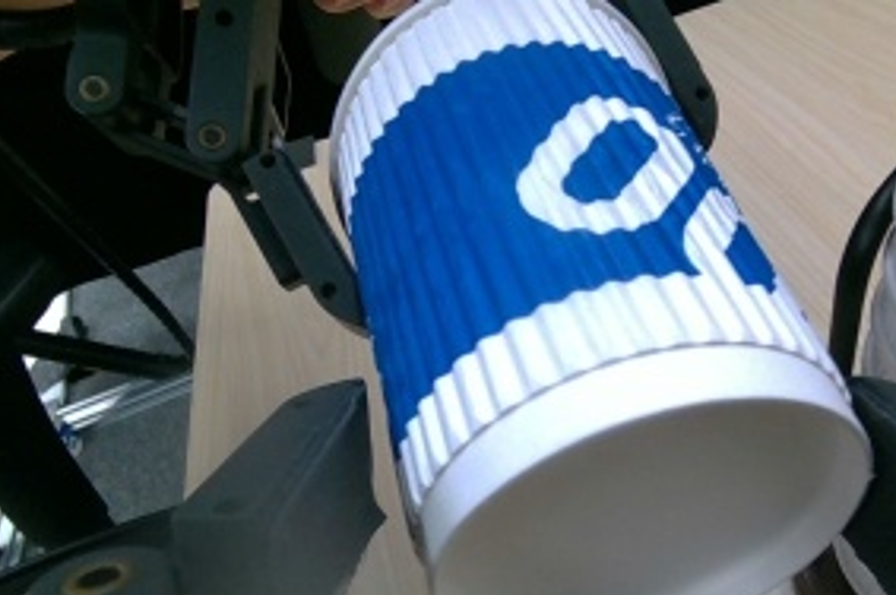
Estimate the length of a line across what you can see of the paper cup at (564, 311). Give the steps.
Physical size: about 5.1 cm
Endpoints: (381, 371), (757, 250)
Apparent size = sqrt((757 - 381)^2 + (371 - 250)^2) = 395 px
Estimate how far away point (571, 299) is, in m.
0.076
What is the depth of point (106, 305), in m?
1.581
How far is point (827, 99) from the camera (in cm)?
41.1
